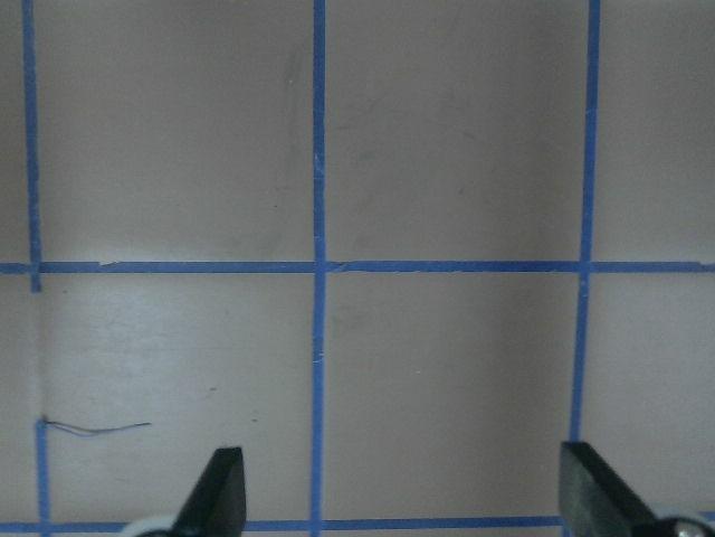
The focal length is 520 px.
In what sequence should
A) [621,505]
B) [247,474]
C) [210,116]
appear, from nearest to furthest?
1. [621,505]
2. [210,116]
3. [247,474]

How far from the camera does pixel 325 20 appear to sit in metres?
0.441

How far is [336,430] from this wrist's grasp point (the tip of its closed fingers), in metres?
0.327

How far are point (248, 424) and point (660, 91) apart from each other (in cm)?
47.2

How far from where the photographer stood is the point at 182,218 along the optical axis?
0.451m

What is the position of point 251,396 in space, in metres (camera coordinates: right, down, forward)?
(-0.097, 0.115, 0.468)

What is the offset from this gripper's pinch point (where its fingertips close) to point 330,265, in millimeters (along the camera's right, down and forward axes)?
(-38, -60, 300)

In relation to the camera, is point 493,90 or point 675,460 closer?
point 493,90

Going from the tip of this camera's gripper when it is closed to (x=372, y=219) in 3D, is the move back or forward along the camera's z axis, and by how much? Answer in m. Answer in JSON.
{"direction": "forward", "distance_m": 0.298}

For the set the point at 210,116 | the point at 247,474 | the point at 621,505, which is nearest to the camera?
the point at 621,505

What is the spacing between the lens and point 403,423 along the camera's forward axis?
475mm

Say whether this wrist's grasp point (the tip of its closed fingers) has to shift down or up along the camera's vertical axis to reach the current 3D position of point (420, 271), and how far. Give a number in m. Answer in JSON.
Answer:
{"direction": "up", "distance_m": 0.055}

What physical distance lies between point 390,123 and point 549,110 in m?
0.140

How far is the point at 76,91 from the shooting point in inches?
17.27

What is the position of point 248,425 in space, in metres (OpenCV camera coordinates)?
(-0.101, 0.142, 0.470)

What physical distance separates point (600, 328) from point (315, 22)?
369 mm

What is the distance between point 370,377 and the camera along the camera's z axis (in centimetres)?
47.0

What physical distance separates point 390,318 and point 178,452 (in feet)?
0.745

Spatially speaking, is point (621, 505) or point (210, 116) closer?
point (621, 505)

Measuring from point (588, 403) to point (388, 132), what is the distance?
0.307 m

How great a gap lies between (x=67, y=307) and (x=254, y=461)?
214mm

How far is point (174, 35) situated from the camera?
438mm

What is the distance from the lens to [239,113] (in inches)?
17.54

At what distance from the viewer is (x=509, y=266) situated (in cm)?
46.6

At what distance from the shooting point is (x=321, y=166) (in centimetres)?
45.2

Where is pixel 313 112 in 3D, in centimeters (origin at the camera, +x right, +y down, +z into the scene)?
(-4.0, -13.4, 44.8)
